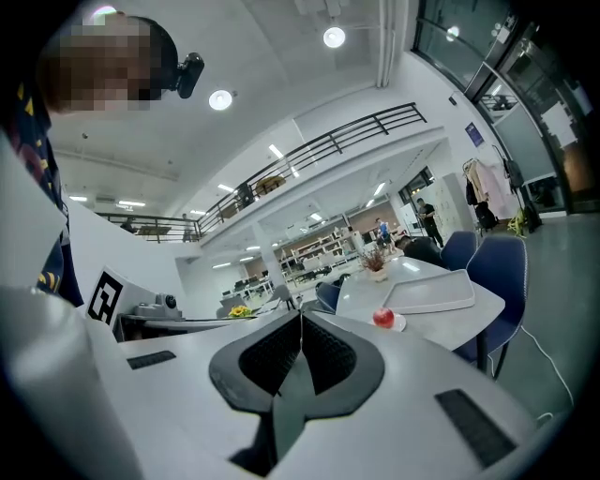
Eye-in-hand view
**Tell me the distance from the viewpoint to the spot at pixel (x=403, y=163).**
Approx. 3.54 meters.

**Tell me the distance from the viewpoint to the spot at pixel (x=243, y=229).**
Approx. 3.62 meters.

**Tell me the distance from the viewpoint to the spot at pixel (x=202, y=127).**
Approx. 3.05 meters.

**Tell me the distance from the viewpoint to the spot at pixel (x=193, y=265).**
Approx. 4.69 meters.

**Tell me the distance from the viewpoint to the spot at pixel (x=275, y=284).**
Approx. 3.30 meters.

